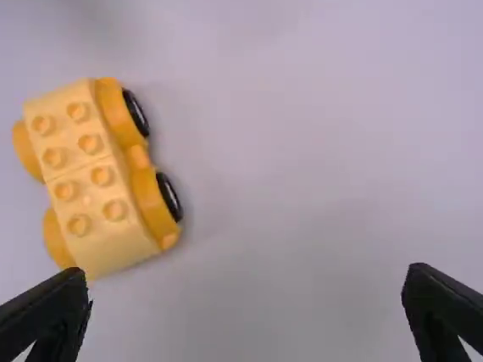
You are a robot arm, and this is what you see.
To get the yellow lego car more centred, should the arm rotate the camera a bit left?
=> Yes
Which direction, right or left, do you sweep the yellow lego car to get it closer to the gripper, as the camera sees it?
=> Right
If the gripper sweeps from the far left of the camera view to the far right, does it pass the black wheel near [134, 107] before or after passing its current position?
=> Before
